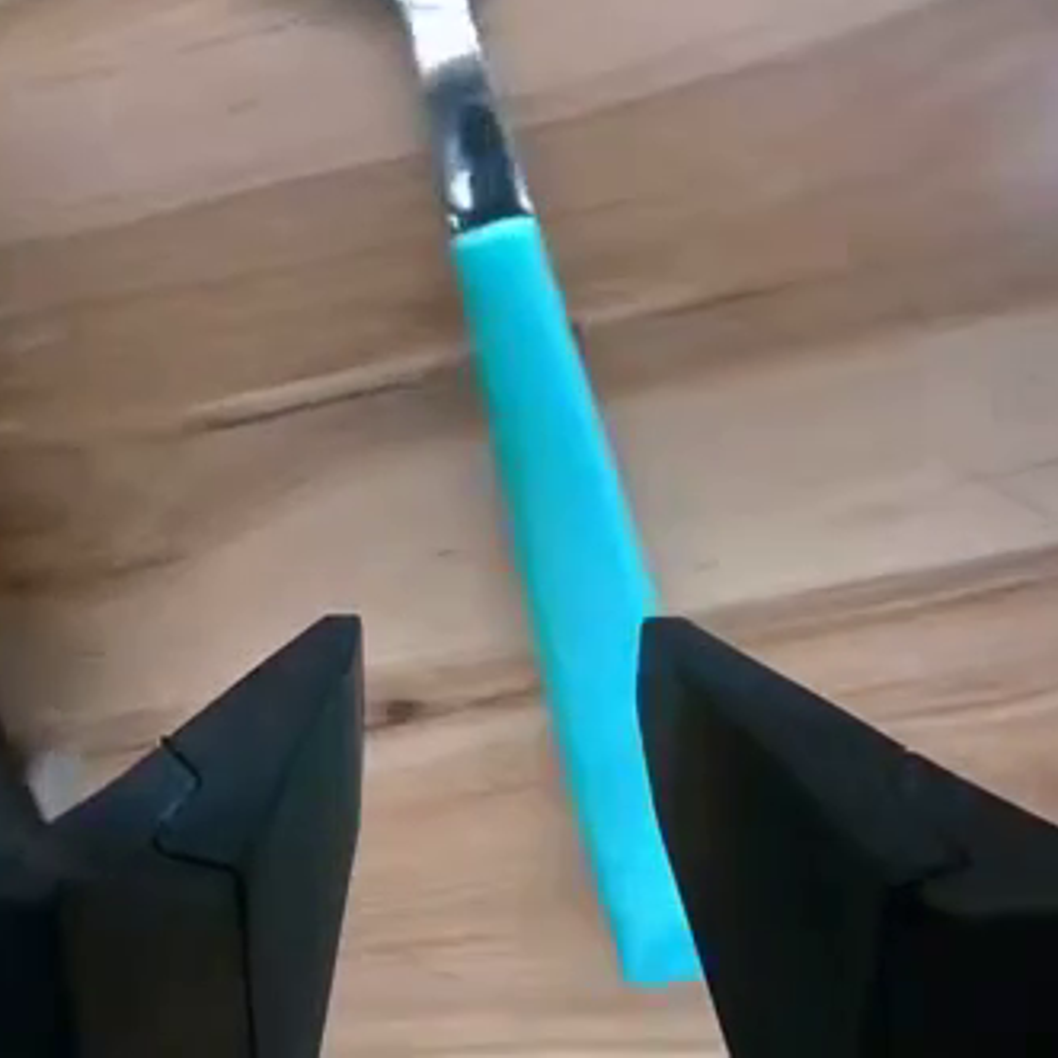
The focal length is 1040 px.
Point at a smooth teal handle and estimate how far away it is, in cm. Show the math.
Pixel: (580, 557)
Edges: (531, 615), (649, 588)
Size in pixels = √((649 - 531)² + (615 - 588)²) = 121 px
Actual size ≈ 1.7 cm
Depth = focal length · actual size / size in pixels = 1040 · 1.7 / 121 = 14.6 cm
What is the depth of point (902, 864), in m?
0.059
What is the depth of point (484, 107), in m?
0.124
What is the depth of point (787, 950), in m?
0.072
